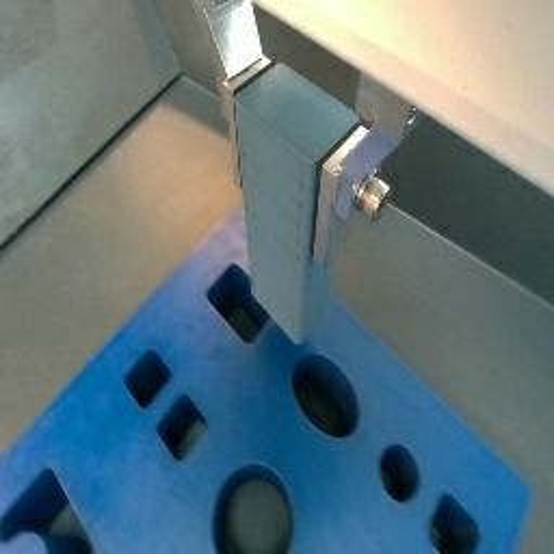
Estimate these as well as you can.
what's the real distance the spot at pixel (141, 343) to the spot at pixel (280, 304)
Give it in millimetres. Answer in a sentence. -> Measured in 3D, the distance from the spot at pixel (141, 343) to the spot at pixel (280, 304) is 100 mm.
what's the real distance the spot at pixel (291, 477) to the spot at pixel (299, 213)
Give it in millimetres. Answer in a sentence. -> Measured in 3D, the distance from the spot at pixel (291, 477) to the spot at pixel (299, 213) is 117 mm.
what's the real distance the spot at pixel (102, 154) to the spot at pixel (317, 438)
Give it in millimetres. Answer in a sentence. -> Measured in 3D, the distance from the spot at pixel (102, 154) to the spot at pixel (317, 438) is 305 mm.
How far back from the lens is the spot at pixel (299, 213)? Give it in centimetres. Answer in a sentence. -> The spot at pixel (299, 213) sits 12.4 cm from the camera.
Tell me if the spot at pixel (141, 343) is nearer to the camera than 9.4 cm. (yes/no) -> No
